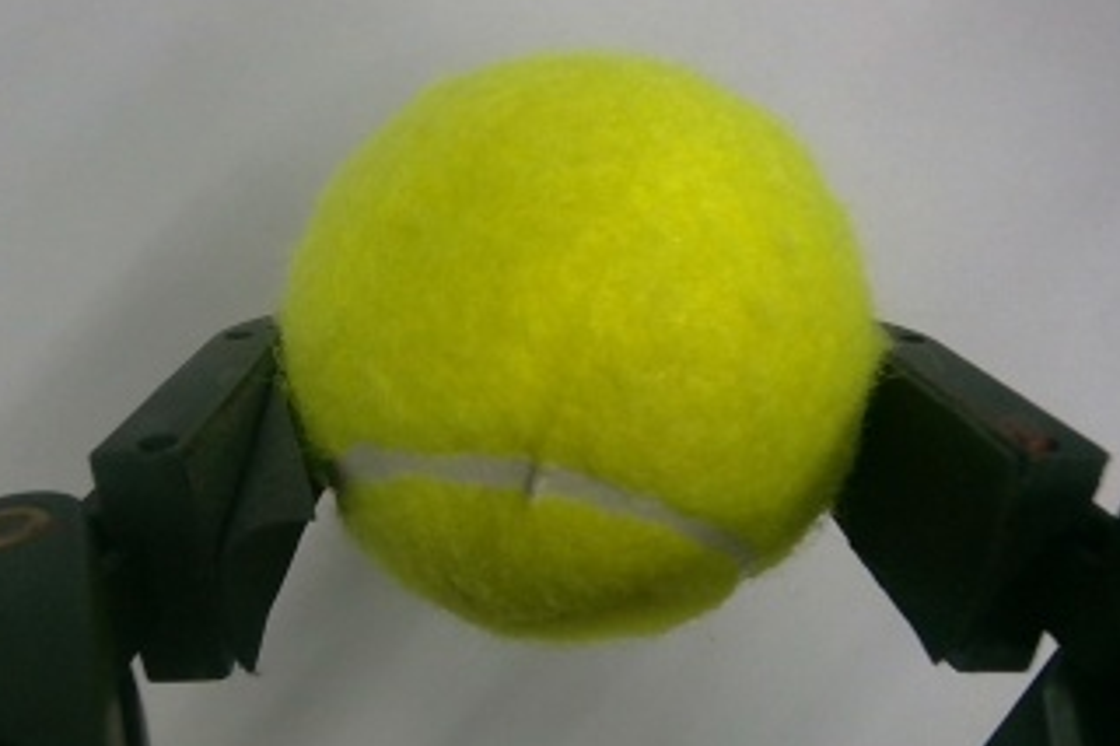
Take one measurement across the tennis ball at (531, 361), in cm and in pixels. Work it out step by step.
Actual size ≈ 5.5 cm
Edge pixels: (310, 436), (854, 254)
Size in pixels = √((854 - 310)² + (436 - 254)²) = 574 px
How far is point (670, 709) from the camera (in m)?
0.175
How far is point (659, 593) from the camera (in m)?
0.069
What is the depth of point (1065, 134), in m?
0.189
